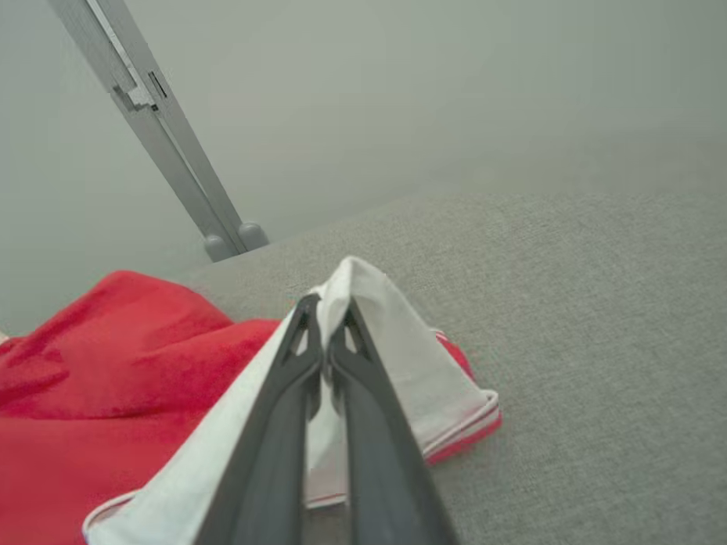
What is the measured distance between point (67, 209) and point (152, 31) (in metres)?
0.314

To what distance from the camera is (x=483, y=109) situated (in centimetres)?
61.0

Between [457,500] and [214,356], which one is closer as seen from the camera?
[457,500]

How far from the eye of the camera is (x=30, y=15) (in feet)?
1.328

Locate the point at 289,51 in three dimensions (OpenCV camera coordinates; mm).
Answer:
(-97, -294, 501)

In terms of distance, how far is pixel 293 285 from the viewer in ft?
1.020

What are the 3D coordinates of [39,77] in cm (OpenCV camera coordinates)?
(-42.5, -26.0, 44.6)

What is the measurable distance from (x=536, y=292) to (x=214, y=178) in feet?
1.656

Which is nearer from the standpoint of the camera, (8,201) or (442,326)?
(442,326)

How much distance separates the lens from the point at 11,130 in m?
0.476

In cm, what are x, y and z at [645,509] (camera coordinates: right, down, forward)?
(11.3, 9.5, 16.6)

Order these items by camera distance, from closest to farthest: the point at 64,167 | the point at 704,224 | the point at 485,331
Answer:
the point at 485,331 → the point at 704,224 → the point at 64,167

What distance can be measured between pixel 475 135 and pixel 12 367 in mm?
645

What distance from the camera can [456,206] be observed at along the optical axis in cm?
34.9

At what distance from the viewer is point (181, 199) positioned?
0.599m

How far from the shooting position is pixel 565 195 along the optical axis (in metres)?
0.323

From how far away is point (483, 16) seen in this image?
0.528m

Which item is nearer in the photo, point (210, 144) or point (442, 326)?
point (442, 326)

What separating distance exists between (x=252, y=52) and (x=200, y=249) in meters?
0.337

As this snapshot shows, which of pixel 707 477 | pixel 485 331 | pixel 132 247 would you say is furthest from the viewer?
pixel 132 247

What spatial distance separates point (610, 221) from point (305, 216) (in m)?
0.470

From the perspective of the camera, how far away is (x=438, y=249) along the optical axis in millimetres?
306

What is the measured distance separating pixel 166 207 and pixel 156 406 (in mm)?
477
